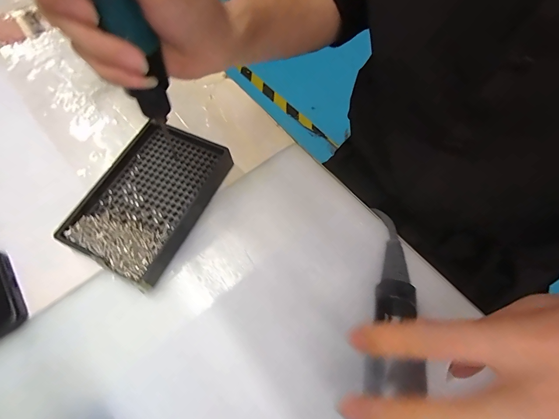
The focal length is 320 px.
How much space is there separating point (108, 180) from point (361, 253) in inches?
9.15

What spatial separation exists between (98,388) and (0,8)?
1.725 feet

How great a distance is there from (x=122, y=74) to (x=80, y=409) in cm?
22.8

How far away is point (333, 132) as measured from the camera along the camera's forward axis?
0.459 metres

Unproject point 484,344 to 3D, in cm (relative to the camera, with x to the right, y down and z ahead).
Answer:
(9.1, 6.0, 14.3)

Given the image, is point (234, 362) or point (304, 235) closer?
point (234, 362)

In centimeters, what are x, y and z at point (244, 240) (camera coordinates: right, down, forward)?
(-3.0, 2.7, 28.0)

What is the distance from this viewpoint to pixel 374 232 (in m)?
0.276

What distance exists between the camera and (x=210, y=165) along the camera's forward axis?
0.984ft

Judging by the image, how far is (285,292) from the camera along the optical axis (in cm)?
26.5

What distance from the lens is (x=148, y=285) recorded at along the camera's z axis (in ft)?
0.856

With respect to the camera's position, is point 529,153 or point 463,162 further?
point 463,162

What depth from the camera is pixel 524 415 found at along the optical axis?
12.9 centimetres

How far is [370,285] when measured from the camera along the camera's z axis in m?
0.253

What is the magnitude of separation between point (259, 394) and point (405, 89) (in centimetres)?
28.8

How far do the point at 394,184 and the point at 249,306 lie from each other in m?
0.204

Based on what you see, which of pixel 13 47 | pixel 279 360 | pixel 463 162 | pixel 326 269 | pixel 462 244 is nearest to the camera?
pixel 279 360

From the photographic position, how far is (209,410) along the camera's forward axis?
0.741ft

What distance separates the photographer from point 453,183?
1.049 ft

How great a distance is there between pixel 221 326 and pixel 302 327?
0.210ft

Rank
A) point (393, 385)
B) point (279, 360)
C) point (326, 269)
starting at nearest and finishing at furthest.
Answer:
1. point (393, 385)
2. point (279, 360)
3. point (326, 269)

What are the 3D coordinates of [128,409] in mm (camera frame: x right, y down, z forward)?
(-106, 140, 227)

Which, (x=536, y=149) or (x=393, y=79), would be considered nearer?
(x=536, y=149)
